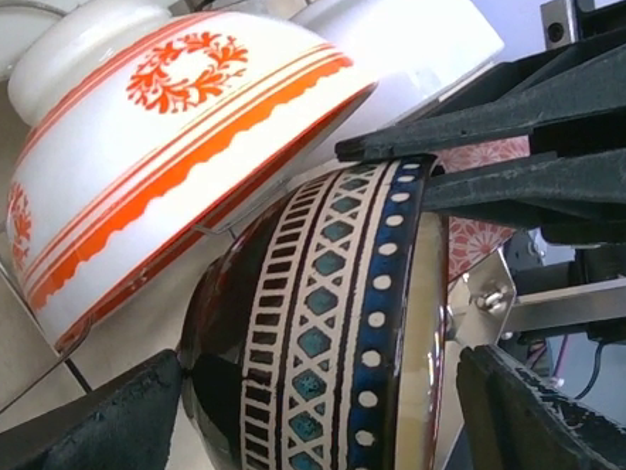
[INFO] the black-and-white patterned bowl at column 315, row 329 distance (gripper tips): 2.6cm
